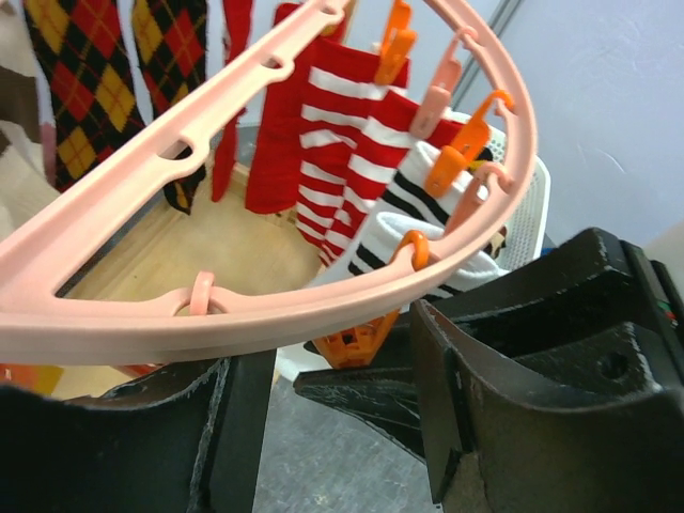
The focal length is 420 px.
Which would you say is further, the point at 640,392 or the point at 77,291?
the point at 77,291

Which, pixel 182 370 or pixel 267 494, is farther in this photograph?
pixel 267 494

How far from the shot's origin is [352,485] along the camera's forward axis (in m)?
0.466

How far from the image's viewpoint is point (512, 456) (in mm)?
60

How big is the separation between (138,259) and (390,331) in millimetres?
460

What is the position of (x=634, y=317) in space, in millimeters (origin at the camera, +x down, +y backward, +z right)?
(19, -129, 89)

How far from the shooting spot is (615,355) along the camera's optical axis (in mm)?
116

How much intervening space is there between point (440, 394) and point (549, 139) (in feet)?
2.812

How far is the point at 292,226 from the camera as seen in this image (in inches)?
25.17

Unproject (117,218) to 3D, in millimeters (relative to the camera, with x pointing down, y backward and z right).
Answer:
(-9, -95, -53)

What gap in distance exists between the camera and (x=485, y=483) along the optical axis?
7.1 cm

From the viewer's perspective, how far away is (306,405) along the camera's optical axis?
0.500 meters

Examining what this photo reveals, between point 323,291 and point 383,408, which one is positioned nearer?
point 323,291

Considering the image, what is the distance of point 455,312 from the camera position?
163 mm

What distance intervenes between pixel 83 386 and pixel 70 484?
0.484 m

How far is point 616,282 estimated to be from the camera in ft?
0.442

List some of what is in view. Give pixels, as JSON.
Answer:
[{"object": "hanger", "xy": [279, 322]}]

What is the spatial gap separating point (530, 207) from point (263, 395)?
76.3cm
